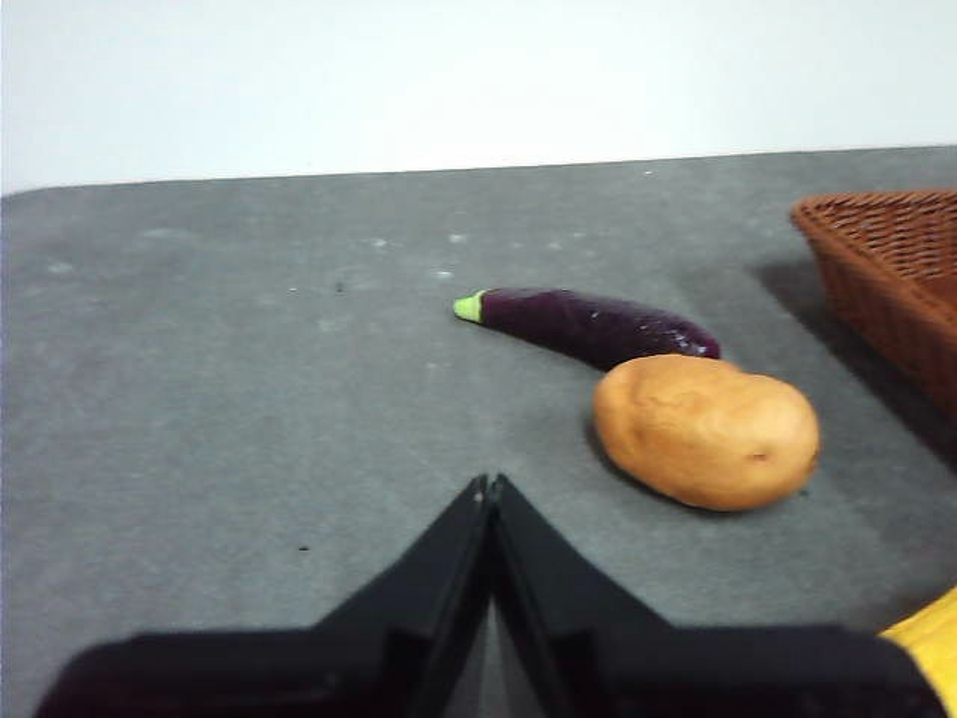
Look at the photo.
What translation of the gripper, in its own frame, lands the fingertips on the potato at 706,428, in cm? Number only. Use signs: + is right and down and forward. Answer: (8.6, 4.8, 12.9)
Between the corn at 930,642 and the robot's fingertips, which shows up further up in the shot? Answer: the robot's fingertips
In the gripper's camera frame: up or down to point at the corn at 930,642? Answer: down
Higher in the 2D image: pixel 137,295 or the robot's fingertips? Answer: pixel 137,295
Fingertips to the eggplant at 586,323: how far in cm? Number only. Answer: 26.5
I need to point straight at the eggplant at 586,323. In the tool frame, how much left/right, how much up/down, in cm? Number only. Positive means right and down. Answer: (5.5, 4.4)
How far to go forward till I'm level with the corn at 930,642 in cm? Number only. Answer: 4.4
